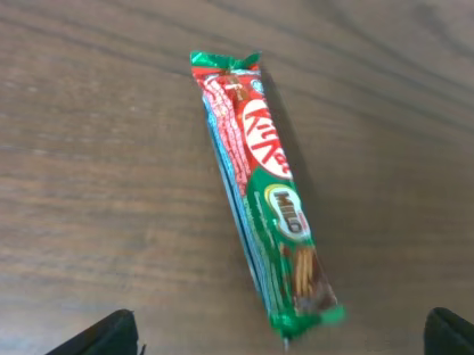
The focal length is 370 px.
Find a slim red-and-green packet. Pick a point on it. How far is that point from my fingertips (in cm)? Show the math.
Where the fingertips would meet: pixel (276, 338), depth ≈ 9.5 cm
Slim red-and-green packet: pixel (288, 277), depth ≈ 16.2 cm
Ahead = object depth - fingertip depth = 16.2 - 9.5 = 6.7 cm
Right of the fingertips ≈ 0.5 cm
Down from the fingertips ≈ -0.3 cm
Straight-line distance = √(ahead² + right² + down²) = √(6.7² + 0.5² + (-0.3)²) = 6.7 cm
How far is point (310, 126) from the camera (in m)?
0.206
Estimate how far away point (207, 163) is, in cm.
18.9
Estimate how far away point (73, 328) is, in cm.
16.1
